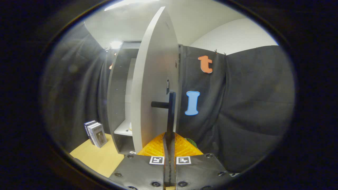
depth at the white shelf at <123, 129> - 444mm.
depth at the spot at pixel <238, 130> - 665mm.
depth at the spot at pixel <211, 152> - 890mm.
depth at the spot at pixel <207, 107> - 914mm.
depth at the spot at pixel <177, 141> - 108mm.
